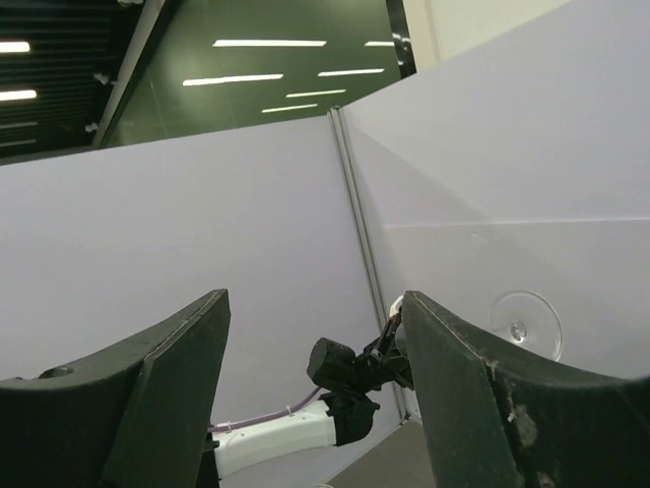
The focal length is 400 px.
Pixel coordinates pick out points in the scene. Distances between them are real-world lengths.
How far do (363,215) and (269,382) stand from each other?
52.9cm

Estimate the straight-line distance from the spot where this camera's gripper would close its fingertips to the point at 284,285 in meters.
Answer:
0.90

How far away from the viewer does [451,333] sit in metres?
0.10

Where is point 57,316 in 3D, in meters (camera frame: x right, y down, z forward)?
(-0.507, 0.131, 0.763)

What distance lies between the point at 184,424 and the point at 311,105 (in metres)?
1.61

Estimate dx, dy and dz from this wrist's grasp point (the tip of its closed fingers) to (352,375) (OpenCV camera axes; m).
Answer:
(0.054, 0.178, 0.467)

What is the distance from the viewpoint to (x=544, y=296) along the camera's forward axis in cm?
79.1

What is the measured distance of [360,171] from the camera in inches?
44.80

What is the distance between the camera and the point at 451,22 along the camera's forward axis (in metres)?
0.90

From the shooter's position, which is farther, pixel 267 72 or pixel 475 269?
pixel 267 72

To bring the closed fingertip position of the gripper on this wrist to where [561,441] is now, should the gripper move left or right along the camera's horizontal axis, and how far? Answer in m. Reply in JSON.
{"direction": "right", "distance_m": 0.037}

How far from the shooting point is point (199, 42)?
218.0 centimetres

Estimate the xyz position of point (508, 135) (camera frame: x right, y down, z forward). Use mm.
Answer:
(361, -216, 759)

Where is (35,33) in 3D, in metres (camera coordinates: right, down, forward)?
(-1.789, -1.354, 2.484)

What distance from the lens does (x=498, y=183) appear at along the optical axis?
80.5 cm

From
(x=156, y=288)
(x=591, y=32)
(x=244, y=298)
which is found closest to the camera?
(x=591, y=32)

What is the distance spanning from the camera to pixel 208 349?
123mm

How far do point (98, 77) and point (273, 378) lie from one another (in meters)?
3.56

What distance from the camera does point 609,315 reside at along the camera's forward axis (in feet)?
2.30

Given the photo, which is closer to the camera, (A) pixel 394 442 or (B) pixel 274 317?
(B) pixel 274 317

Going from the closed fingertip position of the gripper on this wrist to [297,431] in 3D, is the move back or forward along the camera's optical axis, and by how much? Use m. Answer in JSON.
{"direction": "forward", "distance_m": 0.439}

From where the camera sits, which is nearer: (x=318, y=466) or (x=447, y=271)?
(x=447, y=271)

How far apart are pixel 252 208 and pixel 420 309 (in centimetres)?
89.6

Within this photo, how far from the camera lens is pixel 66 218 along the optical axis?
30.34 inches

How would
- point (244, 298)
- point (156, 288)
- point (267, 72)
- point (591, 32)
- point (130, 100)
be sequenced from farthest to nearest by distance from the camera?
point (130, 100), point (267, 72), point (244, 298), point (156, 288), point (591, 32)

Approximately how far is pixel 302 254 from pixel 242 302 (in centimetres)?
20.6

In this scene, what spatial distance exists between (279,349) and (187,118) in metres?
2.13
